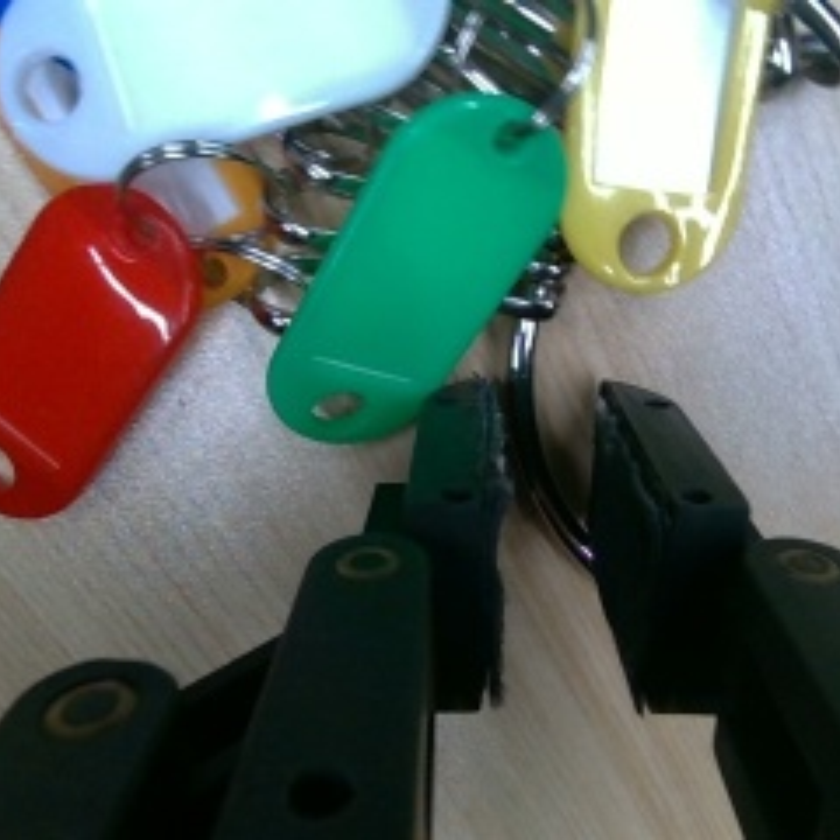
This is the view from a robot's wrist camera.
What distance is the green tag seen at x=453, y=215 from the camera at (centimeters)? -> 8.6 cm
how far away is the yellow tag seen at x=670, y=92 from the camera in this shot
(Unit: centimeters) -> 8.5 cm
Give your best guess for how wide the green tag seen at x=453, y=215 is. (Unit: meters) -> 0.020 m
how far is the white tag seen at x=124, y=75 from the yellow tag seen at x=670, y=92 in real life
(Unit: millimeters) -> 59 mm
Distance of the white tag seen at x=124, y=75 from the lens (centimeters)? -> 7.9 cm
